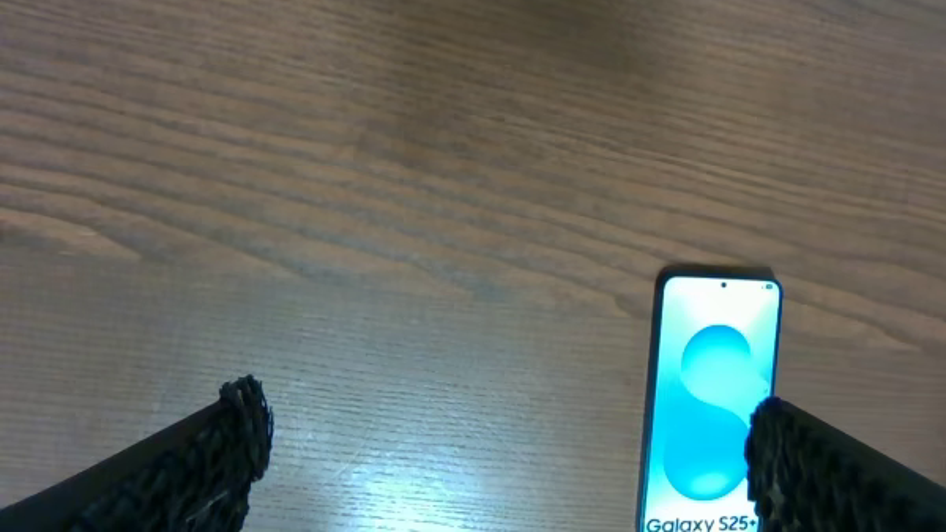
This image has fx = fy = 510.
For alignment with the phone near (716, 316), is a rightward move of the end effector required? Format: JSON
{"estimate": true}
how far ahead along the gripper direction is the phone near (716, 316)
Report lengths in cm. Format: JSON
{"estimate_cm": 17.2}
